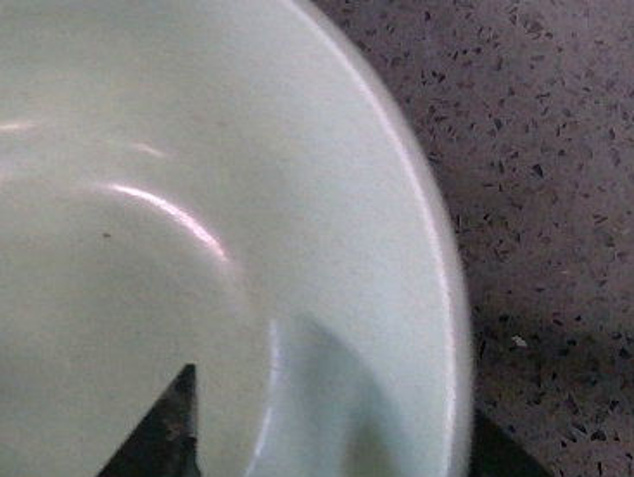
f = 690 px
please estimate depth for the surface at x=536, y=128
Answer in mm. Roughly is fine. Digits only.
151

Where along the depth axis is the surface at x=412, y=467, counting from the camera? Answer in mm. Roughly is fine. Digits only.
88

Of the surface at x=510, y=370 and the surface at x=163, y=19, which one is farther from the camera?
surface at x=510, y=370

